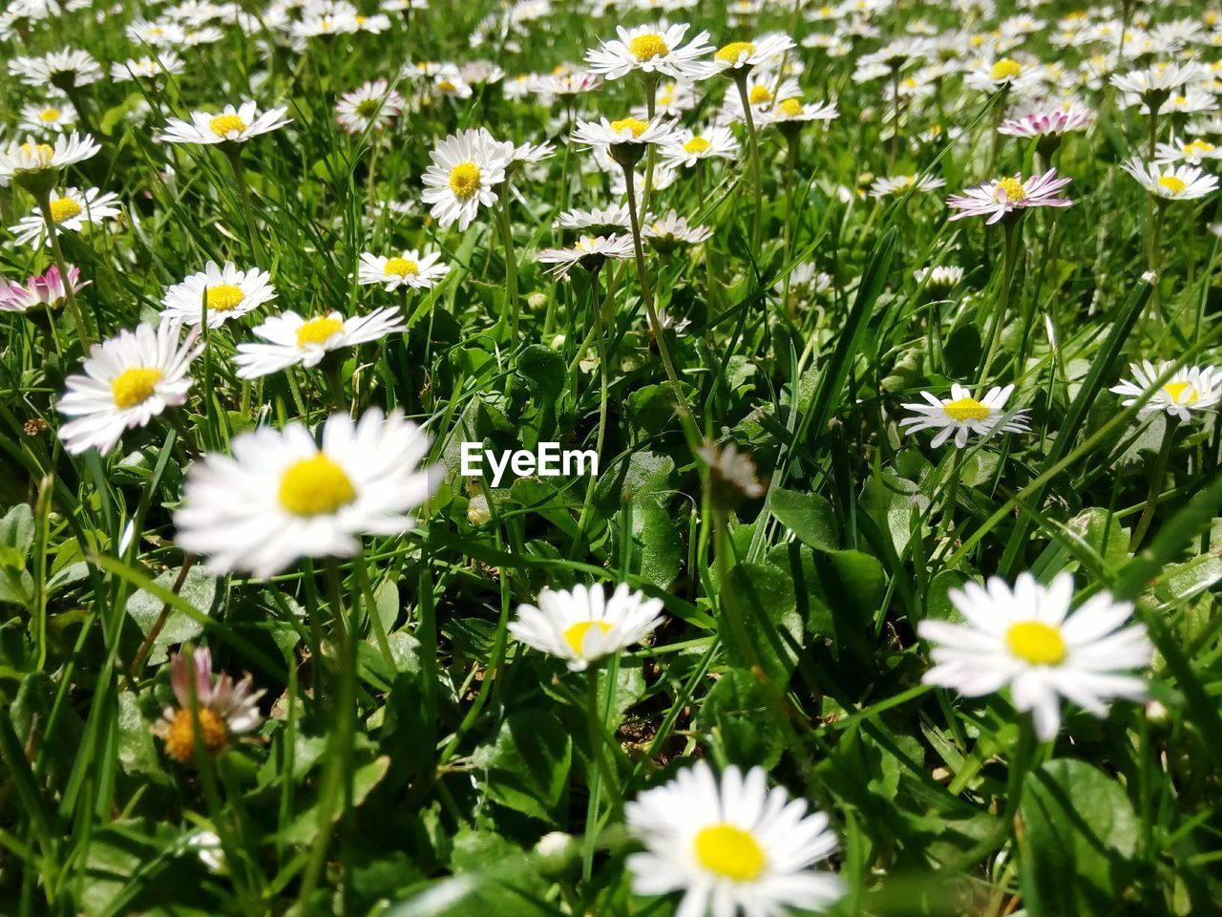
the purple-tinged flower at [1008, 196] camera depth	21.2 centimetres
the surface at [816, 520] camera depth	17.8 centimetres
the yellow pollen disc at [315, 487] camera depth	13.3 centimetres
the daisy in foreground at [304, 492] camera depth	13.3 centimetres
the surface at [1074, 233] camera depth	29.3 centimetres
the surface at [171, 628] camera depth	16.9 centimetres
